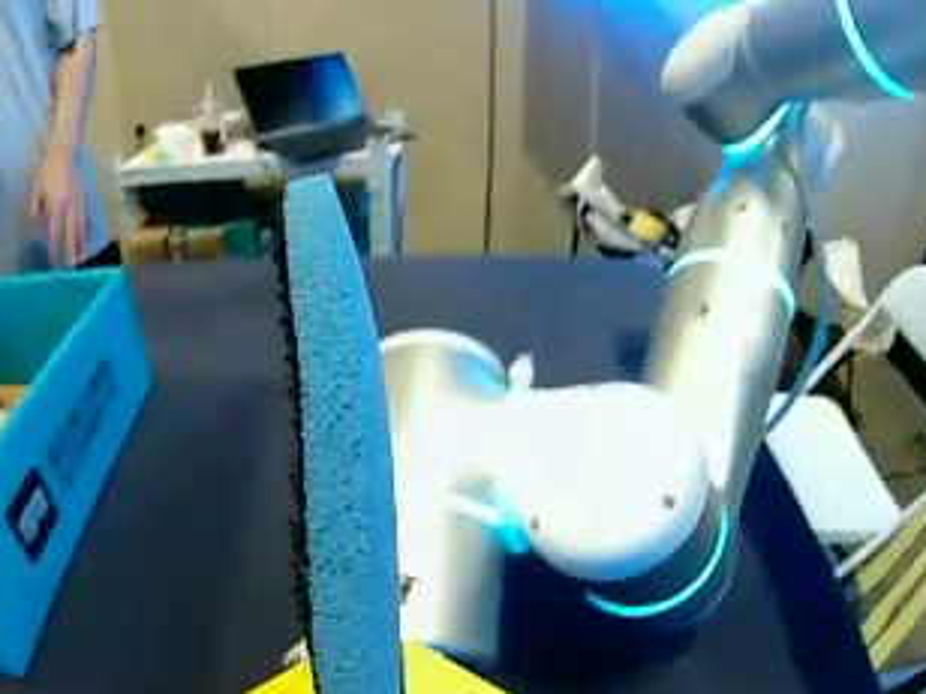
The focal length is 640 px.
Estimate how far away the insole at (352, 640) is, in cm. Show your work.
Real size ~ 1.1 cm
Edge pixels: (312, 643), (402, 637)
Size in the image = sqrt((402 - 312)**2 + (643 - 637)**2) = 90 px
Distance = focal length * real size / size in the image = 640 * 1.1 / 90 = 7.8 cm
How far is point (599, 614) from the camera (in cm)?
42.6
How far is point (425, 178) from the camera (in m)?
2.185
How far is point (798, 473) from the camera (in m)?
0.980
